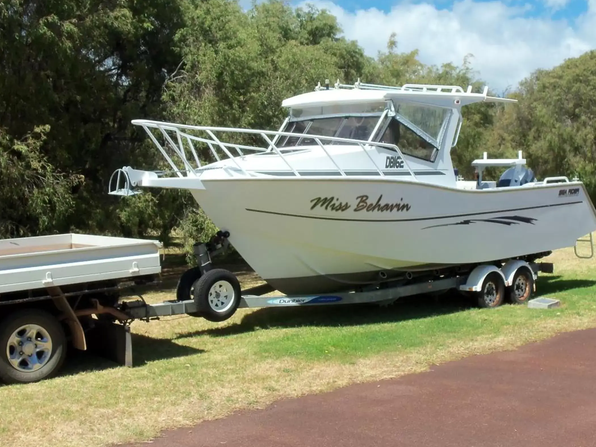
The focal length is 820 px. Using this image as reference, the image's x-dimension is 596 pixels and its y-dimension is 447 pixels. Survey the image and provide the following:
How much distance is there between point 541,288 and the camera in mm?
13800

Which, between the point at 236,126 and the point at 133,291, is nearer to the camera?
the point at 133,291

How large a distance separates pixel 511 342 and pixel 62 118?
911 cm

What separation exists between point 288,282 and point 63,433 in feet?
15.4

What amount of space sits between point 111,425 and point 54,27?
865 cm

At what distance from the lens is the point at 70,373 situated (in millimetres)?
8060

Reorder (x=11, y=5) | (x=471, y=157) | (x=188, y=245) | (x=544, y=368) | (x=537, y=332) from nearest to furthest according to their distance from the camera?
1. (x=544, y=368)
2. (x=537, y=332)
3. (x=11, y=5)
4. (x=188, y=245)
5. (x=471, y=157)

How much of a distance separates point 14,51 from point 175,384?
24.7 ft

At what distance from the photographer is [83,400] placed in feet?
22.9

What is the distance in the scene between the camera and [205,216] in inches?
574

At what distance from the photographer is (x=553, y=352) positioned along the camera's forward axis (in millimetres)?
8850

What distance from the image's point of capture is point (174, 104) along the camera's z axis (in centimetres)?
1550

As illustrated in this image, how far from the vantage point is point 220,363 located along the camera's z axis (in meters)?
8.36

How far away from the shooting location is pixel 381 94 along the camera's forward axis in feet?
35.1

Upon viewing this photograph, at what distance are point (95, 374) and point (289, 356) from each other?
1972 mm

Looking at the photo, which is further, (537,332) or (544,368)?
(537,332)

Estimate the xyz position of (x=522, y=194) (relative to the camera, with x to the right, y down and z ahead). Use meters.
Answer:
(3.33, -0.43, 12.02)

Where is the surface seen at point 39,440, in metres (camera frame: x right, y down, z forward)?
(-1.88, 1.57, 6.00)

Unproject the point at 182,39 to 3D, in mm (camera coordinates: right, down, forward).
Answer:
(-2235, -3573, 15911)

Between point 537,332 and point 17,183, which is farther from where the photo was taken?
point 17,183

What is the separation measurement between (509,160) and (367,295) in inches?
165

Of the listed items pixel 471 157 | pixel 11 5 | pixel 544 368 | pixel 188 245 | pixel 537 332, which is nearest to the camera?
pixel 544 368

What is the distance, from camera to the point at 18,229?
13488mm
